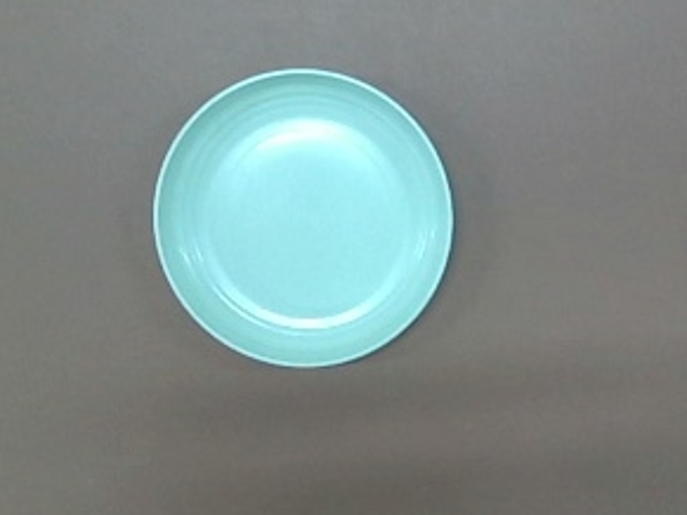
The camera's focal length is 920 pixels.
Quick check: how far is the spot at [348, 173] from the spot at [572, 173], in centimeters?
15.3 centimetres

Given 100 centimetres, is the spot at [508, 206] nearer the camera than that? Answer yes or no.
Yes

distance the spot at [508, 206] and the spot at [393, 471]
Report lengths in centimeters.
20.5 centimetres

